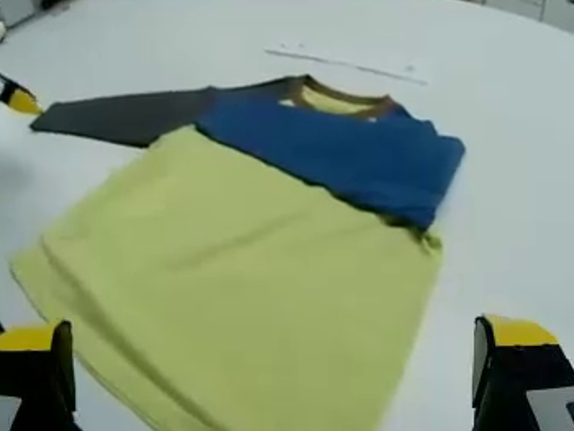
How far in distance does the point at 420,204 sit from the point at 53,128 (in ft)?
1.788

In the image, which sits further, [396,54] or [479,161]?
[396,54]

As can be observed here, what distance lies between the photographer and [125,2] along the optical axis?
107.0cm

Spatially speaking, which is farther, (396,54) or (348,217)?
(396,54)

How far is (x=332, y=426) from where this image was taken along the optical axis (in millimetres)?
194

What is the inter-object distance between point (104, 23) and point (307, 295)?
1.093 metres

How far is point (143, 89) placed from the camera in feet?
1.685

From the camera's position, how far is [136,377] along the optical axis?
222 mm

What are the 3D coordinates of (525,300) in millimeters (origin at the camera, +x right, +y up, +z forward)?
(198, -78, 235)

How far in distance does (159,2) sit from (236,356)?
1.168 metres

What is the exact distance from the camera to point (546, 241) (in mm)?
267

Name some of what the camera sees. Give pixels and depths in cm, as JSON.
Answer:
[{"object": "garment", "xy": [245, 271], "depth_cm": 27.9}, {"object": "thin white strip", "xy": [346, 61], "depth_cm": 51.8}]

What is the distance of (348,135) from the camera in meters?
0.378

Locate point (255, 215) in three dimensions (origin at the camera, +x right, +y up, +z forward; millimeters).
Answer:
(-29, 0, 318)

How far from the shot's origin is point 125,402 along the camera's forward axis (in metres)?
0.209

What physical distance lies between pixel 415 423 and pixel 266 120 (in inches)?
14.02

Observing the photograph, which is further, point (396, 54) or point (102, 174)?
point (396, 54)

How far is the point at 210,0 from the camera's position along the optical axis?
0.883 metres
